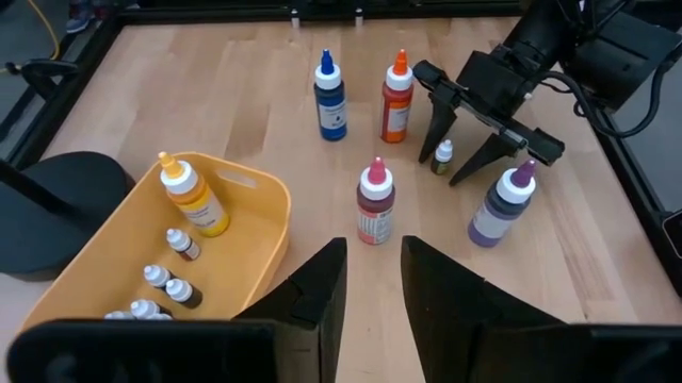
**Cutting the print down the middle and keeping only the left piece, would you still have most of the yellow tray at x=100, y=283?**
yes

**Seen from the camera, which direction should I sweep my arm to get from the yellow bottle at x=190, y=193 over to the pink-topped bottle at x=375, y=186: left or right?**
right

